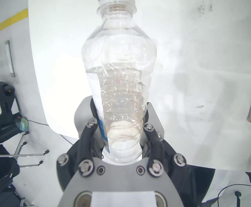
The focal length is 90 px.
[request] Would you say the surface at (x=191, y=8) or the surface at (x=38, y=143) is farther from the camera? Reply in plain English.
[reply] It would be the surface at (x=38, y=143).
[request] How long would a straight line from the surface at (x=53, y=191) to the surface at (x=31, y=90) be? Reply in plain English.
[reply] roughly 213.2 centimeters
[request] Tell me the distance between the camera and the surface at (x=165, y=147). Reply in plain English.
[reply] About 7.9 centimeters.
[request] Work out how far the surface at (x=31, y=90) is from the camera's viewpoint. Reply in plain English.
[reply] Roughly 117.2 centimeters from the viewpoint.
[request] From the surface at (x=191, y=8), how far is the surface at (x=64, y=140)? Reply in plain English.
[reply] It comes to 159.1 centimeters.
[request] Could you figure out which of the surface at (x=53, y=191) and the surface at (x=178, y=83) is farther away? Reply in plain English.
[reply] The more distant is the surface at (x=53, y=191).
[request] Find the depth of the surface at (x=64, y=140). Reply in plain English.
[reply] The camera is 126.4 centimeters from the surface at (x=64, y=140).
